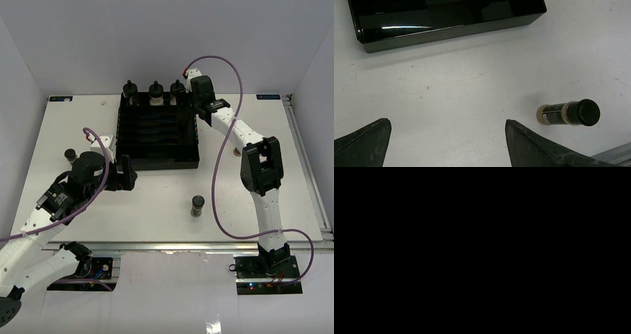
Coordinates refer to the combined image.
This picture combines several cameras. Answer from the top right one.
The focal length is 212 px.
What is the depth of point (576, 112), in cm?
31.0
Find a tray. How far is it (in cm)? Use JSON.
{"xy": [448, 12], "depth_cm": 38.3}
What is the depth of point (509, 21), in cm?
37.4
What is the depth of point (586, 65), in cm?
44.8
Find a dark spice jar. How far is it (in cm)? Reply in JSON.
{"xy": [566, 113], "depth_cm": 33.0}
